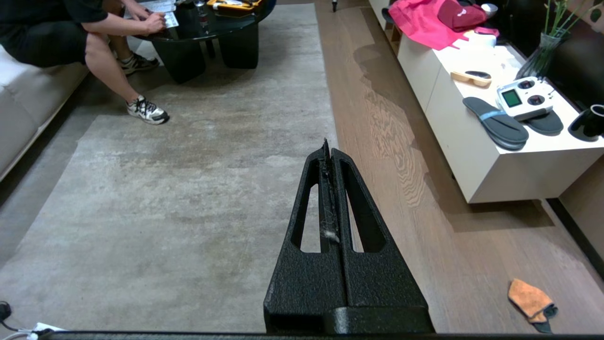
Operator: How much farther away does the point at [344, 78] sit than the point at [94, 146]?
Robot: 0.36m.
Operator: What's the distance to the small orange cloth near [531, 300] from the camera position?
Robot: 1.05m.
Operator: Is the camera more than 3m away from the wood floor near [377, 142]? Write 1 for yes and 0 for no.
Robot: 0
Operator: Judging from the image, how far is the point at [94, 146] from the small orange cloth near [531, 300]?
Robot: 2.13m.
